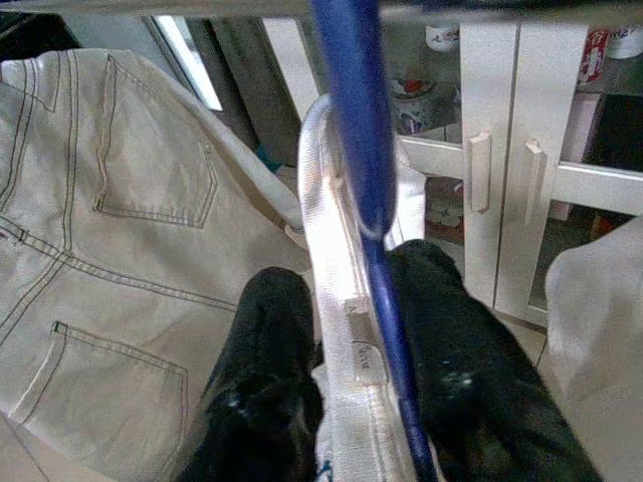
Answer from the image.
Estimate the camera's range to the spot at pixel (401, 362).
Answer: Somewhere near 79 mm.
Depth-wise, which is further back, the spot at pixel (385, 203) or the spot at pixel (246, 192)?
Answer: The spot at pixel (246, 192) is further away.
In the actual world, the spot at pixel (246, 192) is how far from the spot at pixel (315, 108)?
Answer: Around 376 mm.
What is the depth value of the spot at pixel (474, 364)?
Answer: The spot at pixel (474, 364) sits about 61 mm away.
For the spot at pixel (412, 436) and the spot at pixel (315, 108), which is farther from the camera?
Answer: The more distant is the spot at pixel (315, 108).
